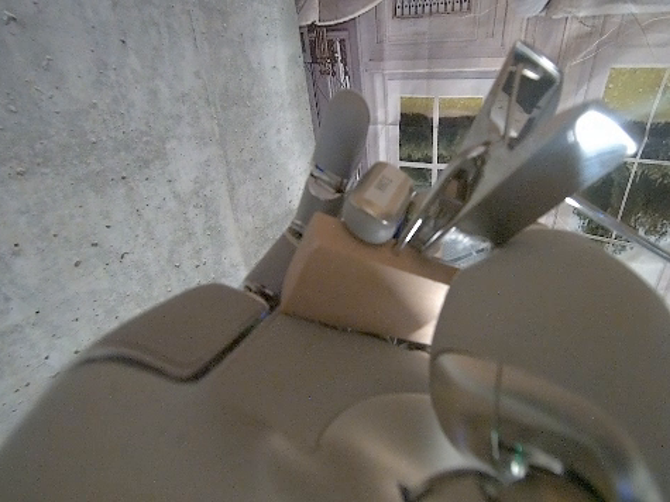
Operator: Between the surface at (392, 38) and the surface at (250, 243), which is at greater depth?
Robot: the surface at (250, 243)
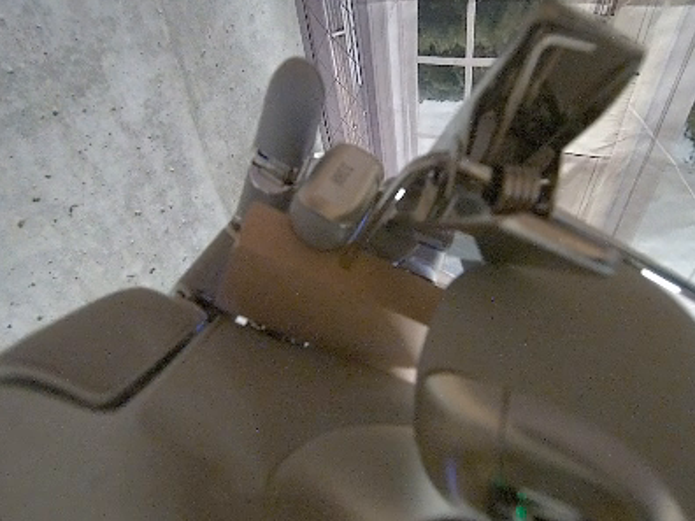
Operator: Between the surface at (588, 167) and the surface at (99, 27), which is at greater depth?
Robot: the surface at (588, 167)
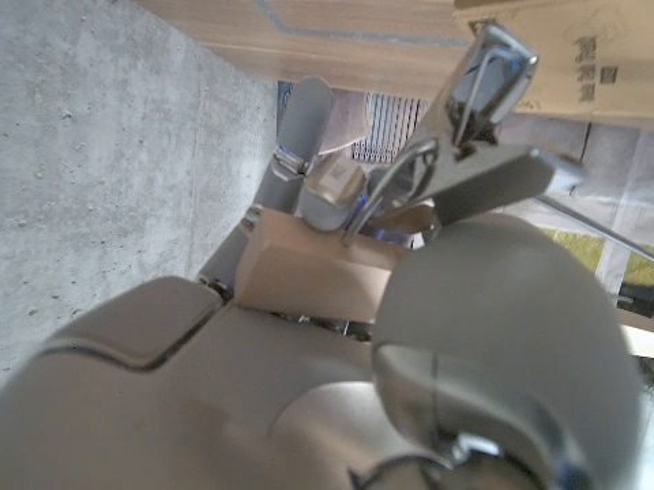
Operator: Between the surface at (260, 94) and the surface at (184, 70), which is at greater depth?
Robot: the surface at (260, 94)
